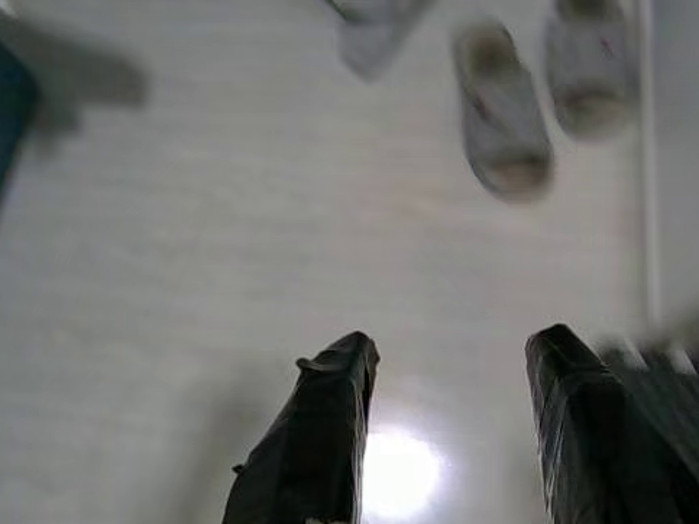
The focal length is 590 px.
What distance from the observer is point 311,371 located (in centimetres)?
8.7

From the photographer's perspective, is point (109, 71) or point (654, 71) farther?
point (109, 71)

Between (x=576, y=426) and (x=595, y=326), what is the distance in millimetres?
635

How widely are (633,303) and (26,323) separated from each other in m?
0.824

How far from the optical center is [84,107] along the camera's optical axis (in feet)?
3.164

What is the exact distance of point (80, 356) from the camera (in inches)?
33.14

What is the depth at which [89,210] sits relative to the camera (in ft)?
2.969

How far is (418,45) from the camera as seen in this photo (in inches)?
33.46

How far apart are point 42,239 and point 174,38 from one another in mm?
373

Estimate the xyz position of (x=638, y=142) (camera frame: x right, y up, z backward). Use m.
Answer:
(0.358, 0.148, -0.702)

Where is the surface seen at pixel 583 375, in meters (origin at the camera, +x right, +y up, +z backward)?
(0.034, -0.016, -0.082)

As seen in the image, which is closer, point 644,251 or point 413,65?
point 644,251

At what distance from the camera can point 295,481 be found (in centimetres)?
6.8

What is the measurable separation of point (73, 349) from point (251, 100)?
1.442ft

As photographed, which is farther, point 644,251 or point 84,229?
point 84,229

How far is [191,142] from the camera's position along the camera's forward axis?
2.947ft

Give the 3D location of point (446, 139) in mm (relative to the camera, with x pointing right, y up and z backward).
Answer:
(132, 164, -787)

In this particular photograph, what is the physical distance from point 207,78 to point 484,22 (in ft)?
1.384

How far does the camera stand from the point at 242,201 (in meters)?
0.850

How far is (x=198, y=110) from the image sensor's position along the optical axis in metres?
0.911

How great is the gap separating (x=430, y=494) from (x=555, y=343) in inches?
23.25
